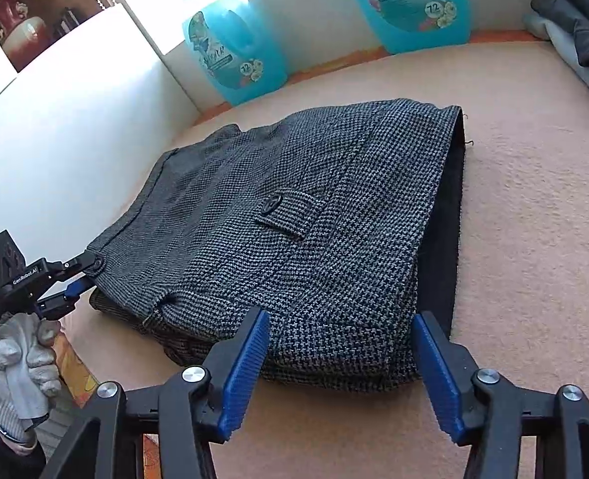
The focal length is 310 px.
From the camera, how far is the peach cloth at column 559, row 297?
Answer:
10.9 cm
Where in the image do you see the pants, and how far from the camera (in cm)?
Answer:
column 305, row 232, 16.9 cm
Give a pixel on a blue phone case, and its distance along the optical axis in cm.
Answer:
No blue phone case visible
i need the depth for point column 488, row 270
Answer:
14.1 cm
